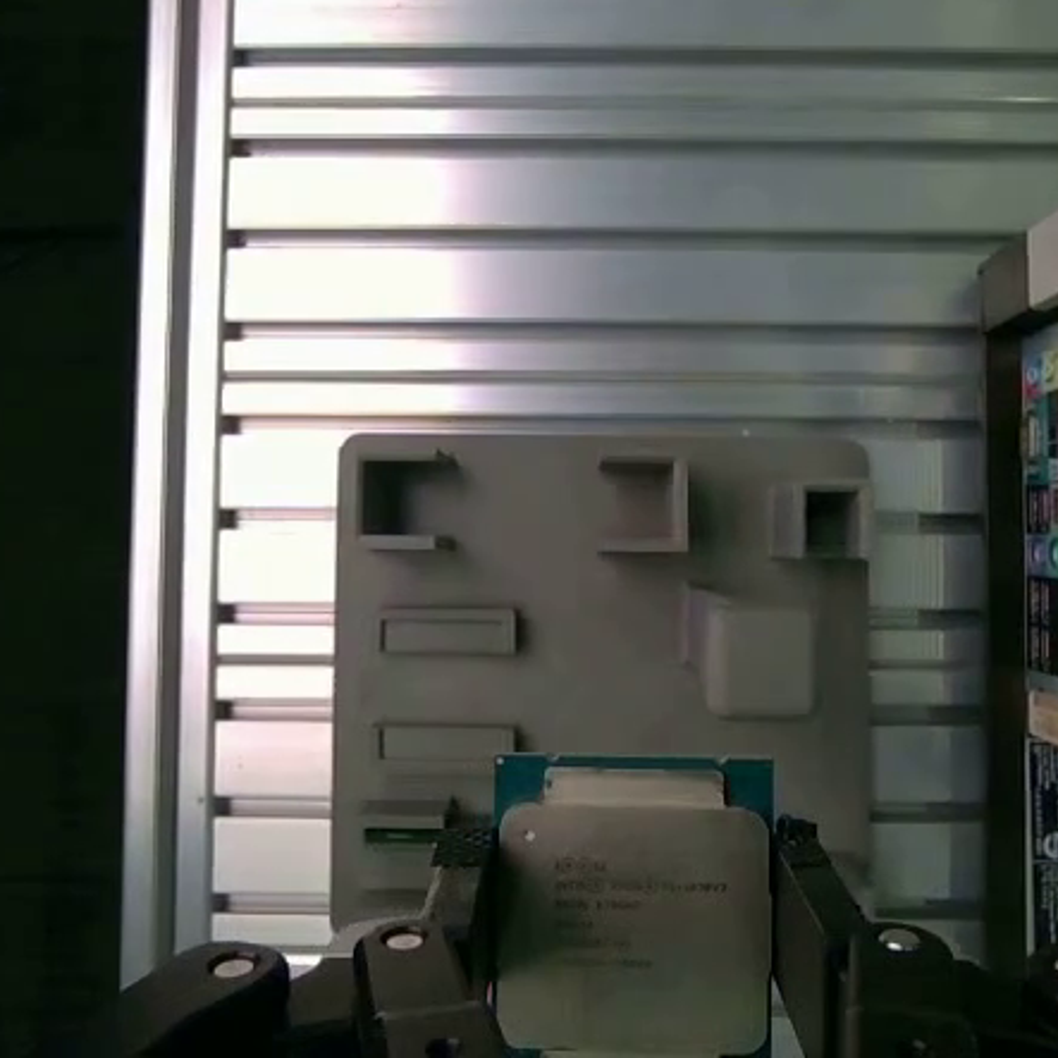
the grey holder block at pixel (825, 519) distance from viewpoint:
376 millimetres
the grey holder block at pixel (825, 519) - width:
40 millimetres
